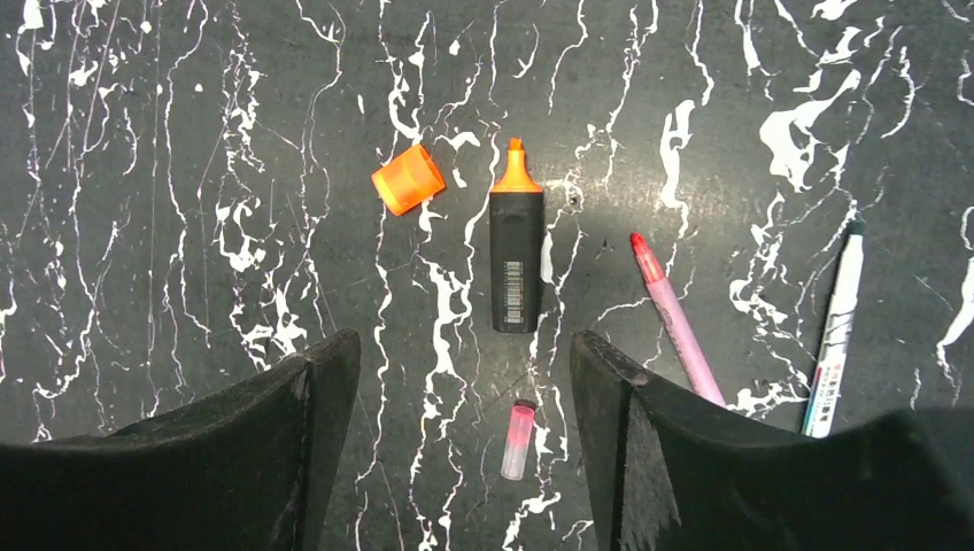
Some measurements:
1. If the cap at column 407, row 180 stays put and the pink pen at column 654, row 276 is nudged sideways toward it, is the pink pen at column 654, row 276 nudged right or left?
left
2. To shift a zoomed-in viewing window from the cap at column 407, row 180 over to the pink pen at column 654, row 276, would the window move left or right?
right
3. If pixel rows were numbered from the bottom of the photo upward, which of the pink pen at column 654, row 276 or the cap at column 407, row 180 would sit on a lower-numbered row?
the pink pen
